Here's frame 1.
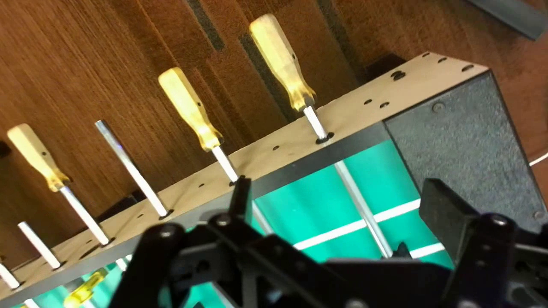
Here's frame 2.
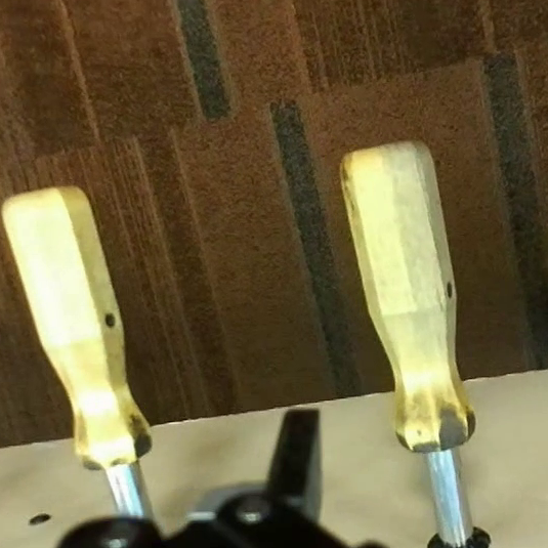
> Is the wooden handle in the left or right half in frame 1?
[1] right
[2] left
[2] left
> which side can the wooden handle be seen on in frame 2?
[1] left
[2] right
[2] right
